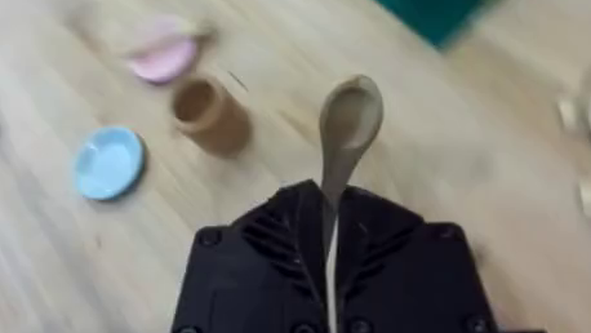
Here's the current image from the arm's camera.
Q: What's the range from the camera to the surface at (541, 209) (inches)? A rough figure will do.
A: About 14 inches from the camera.
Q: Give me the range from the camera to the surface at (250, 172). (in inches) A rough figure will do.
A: The camera is 18 inches from the surface at (250, 172).
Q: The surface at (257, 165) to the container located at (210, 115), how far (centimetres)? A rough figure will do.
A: Around 7 centimetres, point to point.
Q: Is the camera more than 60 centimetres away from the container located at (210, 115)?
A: no
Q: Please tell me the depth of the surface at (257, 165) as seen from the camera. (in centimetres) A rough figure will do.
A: Around 45 centimetres.
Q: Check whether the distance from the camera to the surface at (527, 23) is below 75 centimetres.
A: yes
